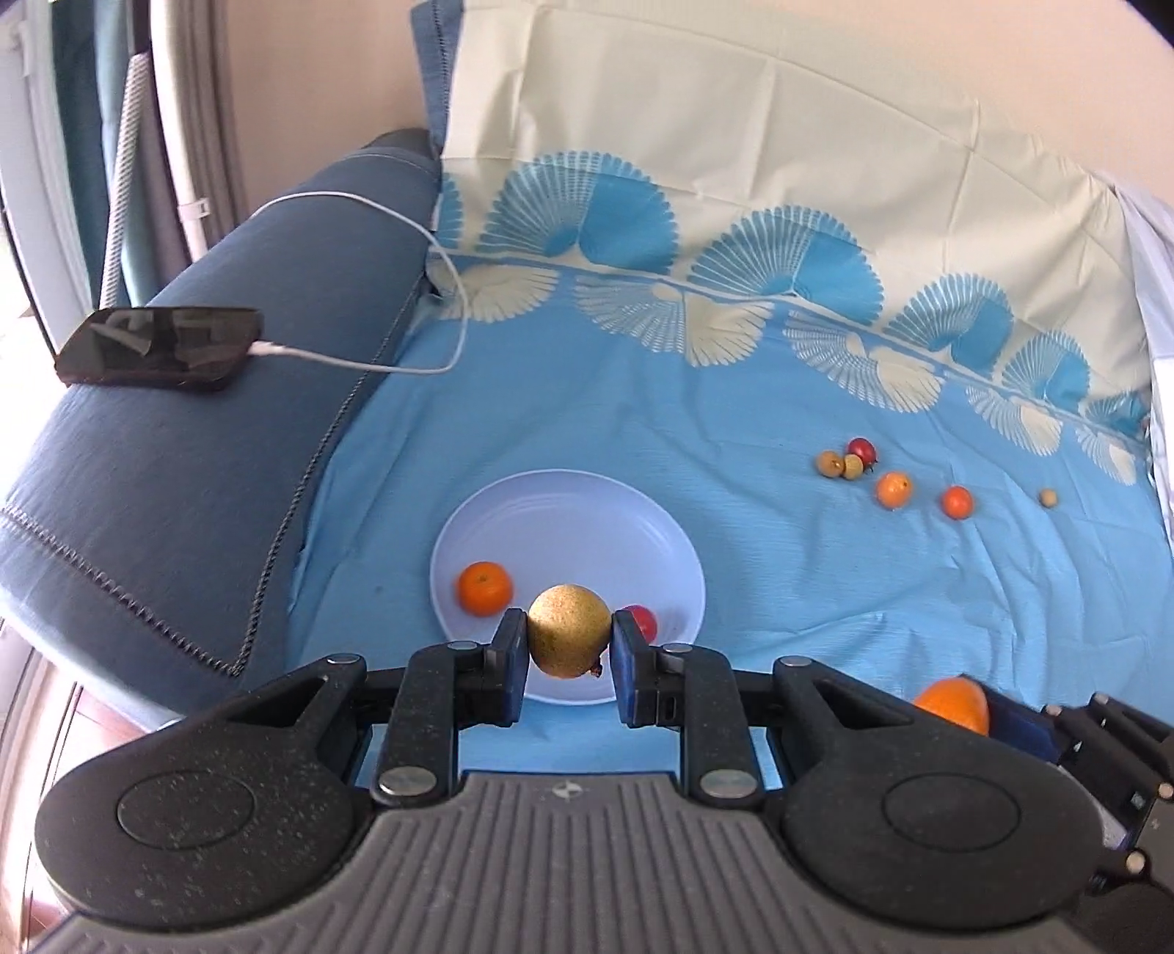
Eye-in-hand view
Question: If the blue cushion at (169, 470) is the target, which direction of camera turn would worsen the aim, left or right?
Answer: right

Question: Which is horizontally closer to the right edge of the image, the black phone or the round tan speckled fruit at (569, 641)?
Answer: the round tan speckled fruit

Question: From the camera's viewpoint, would 'go left of the black phone' be a good hint for finding the round tan speckled fruit at (569, 641)?
Answer: no

